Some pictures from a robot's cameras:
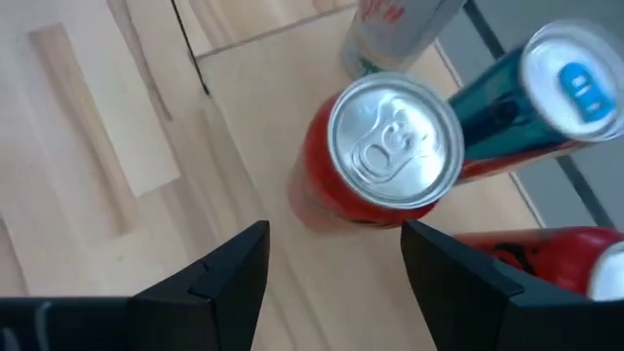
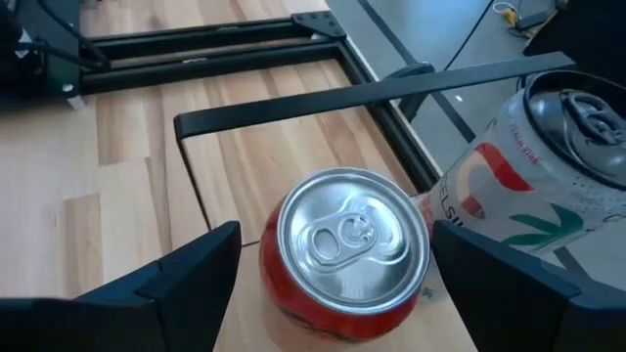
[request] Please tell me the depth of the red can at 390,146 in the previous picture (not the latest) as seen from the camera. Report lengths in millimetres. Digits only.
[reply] 120
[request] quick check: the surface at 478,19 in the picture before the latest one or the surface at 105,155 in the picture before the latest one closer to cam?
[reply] surface at 105,155 in the picture before the latest one
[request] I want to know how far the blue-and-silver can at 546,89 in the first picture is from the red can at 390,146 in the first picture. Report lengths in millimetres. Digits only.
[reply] 68
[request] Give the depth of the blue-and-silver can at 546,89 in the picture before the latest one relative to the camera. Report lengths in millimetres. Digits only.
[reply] 124
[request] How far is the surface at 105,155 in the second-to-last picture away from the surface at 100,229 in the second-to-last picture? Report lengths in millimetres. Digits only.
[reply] 62
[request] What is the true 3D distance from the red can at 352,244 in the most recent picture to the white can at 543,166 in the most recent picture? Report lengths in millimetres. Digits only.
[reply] 67
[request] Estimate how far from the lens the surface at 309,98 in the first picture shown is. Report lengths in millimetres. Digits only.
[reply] 254
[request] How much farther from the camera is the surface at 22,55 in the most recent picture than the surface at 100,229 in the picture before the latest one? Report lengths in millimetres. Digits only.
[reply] 54
